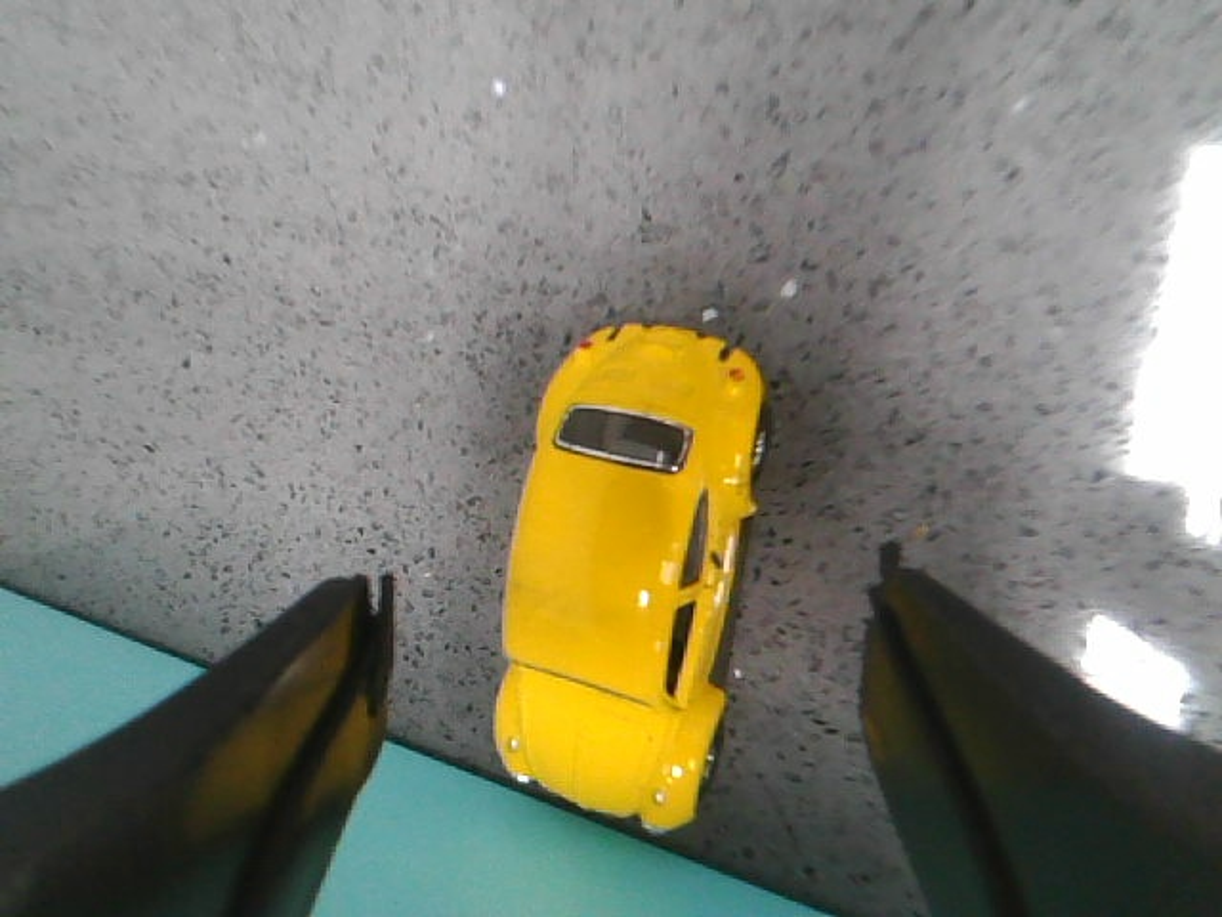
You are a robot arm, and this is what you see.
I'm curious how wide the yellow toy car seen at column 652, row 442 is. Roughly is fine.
approx. 42 millimeters
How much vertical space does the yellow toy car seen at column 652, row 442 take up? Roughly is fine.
approx. 45 millimeters
